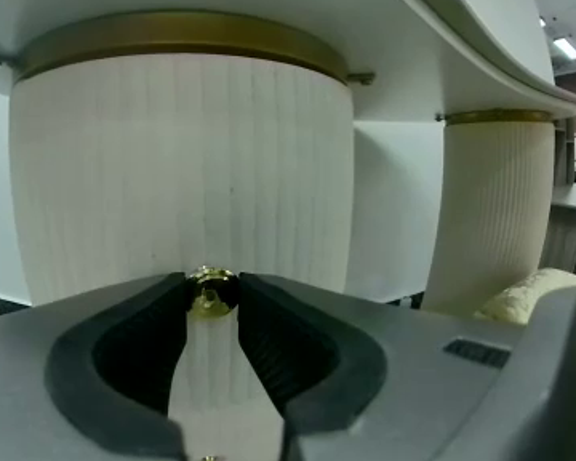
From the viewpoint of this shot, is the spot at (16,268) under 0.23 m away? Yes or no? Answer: No.
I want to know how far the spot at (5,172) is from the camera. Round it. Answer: 0.40 m.
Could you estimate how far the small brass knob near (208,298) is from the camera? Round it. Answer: 0.11 m.
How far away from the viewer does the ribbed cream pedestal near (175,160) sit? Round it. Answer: 0.10 m.
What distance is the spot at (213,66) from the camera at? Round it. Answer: 0.09 m.
